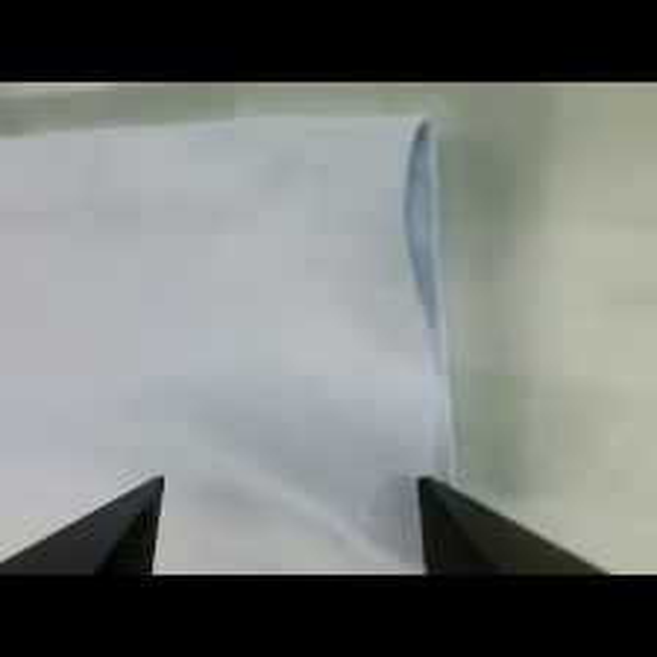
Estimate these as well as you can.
(1) From the camera, how far is the surface at (447, 435)?
[1] 47 cm
[2] 101 cm
[3] 22 cm
Solution: 3
(2) Estimate how far from the lens the surface at (321, 118) is.
[1] 29 cm
[2] 18 cm
[3] 47 cm
Solution: 2
(3) For this image, determine the depth of the surface at (350, 329).
[1] 21 cm
[2] 12 cm
[3] 38 cm
Solution: 1
(4) How much distance lies between the surface at (447, 435) and the surface at (350, 329), point to point?
[1] 5 cm
[2] 2 cm
Solution: 1
(5) How far apart are the surface at (602, 236) and the surface at (321, 118) in real space, point to point?
[1] 3 cm
[2] 8 cm
[3] 2 cm
[4] 5 cm
Solution: 2
(6) Let me know the depth of the surface at (385, 300).
[1] 20 cm
[2] 14 cm
Solution: 1
(7) What is the distance between the surface at (626, 332) and the surface at (385, 300), measured point to point?
[1] 4 cm
[2] 7 cm
Solution: 2
